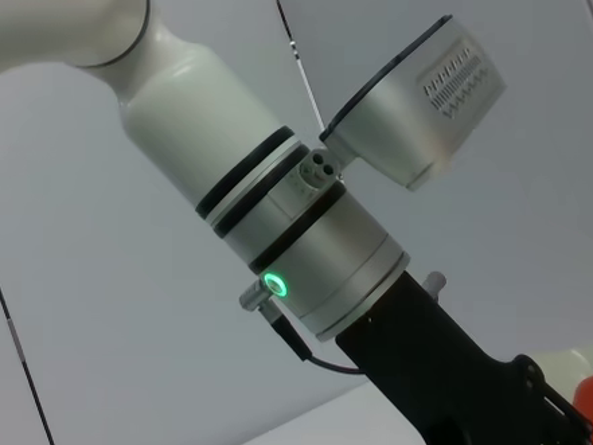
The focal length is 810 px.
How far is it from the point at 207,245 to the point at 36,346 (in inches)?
8.09

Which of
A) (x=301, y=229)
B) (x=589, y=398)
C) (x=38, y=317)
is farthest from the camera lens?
(x=38, y=317)

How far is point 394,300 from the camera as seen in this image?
1.144 ft

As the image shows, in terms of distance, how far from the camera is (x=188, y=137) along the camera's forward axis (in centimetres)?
35.3

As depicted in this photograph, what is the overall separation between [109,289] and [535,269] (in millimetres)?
427

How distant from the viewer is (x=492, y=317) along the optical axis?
0.816 m

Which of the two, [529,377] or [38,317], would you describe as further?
[38,317]

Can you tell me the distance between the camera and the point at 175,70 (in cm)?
35.9

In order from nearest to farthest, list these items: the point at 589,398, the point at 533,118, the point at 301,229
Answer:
the point at 301,229, the point at 589,398, the point at 533,118

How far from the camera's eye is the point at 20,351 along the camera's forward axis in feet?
2.693

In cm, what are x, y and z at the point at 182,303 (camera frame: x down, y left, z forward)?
(8.7, 12.4, 88.0)

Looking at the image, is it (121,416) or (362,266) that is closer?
(362,266)

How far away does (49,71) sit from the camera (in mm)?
854

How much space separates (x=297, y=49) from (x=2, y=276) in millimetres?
418

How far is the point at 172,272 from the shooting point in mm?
879

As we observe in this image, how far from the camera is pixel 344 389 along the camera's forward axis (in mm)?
934

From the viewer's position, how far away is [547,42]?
65.4cm

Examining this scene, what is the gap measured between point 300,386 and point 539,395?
22.72 inches

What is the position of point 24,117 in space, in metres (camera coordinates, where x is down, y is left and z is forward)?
(-0.110, 0.283, 0.841)

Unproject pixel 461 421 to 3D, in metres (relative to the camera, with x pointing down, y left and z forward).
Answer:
(0.082, -0.068, 0.344)

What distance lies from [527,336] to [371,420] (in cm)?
16.9

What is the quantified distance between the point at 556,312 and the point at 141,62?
51.0 centimetres
